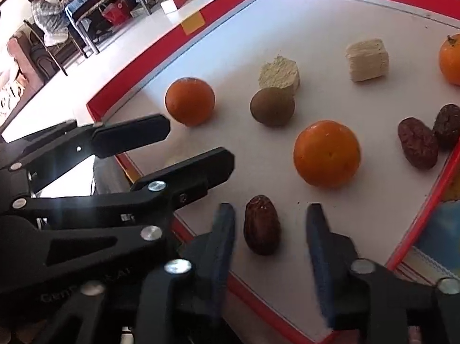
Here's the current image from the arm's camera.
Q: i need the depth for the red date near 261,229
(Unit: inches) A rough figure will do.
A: Approximately 5 inches.
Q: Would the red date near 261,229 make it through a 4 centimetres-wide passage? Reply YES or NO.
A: YES.
